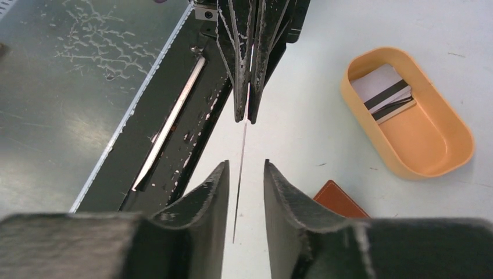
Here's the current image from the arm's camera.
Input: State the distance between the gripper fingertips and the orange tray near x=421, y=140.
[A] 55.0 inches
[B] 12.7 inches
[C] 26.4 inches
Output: B
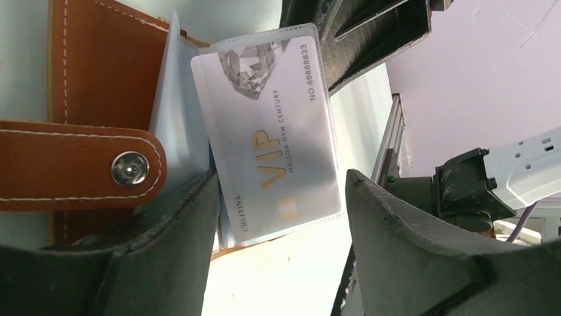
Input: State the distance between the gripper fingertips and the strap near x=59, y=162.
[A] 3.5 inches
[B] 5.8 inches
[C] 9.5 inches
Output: A
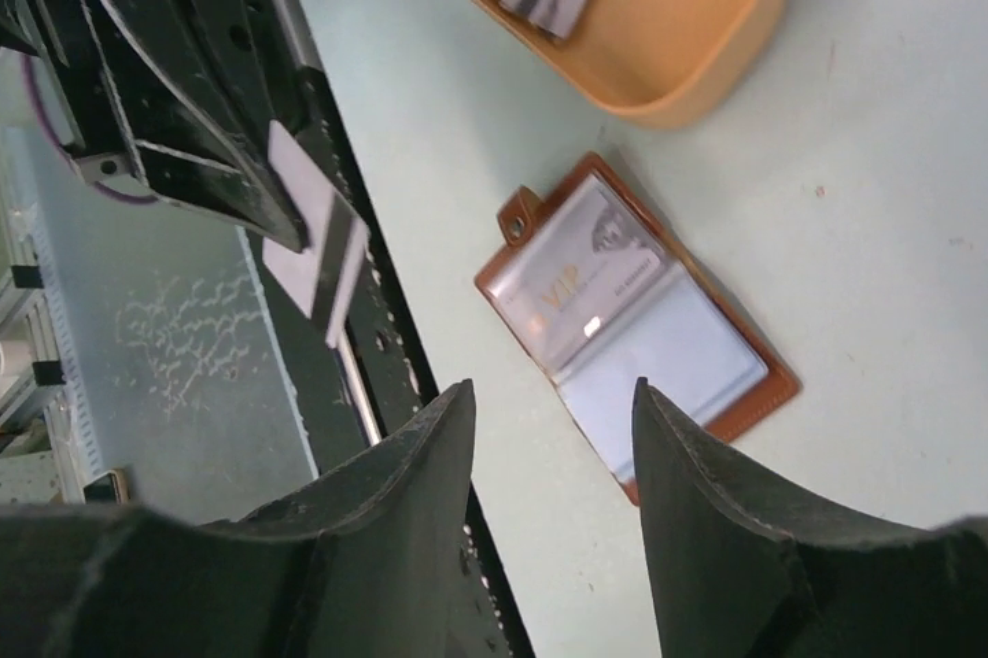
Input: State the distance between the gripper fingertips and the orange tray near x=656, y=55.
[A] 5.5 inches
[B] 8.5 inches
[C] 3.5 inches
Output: B
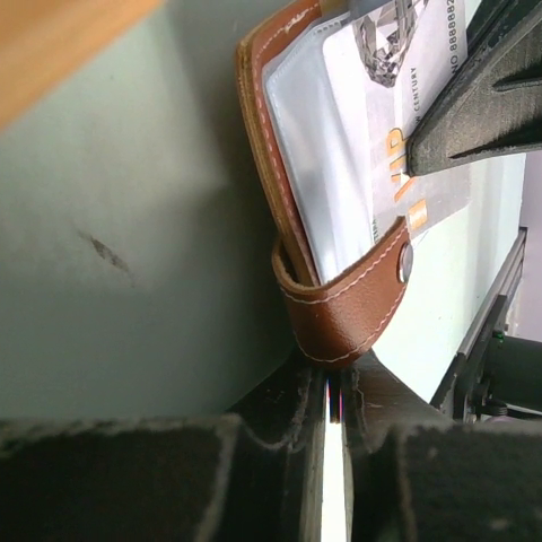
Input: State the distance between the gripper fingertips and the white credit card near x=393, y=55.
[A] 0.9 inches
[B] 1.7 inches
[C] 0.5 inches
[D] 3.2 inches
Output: D
